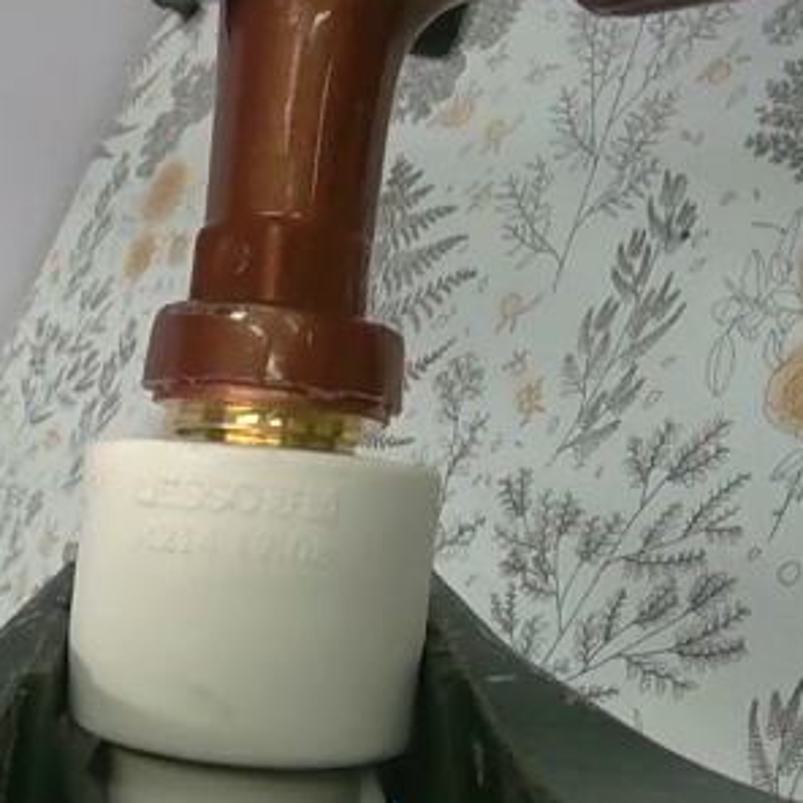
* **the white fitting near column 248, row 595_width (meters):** 0.035
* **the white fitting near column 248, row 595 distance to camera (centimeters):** 9.6
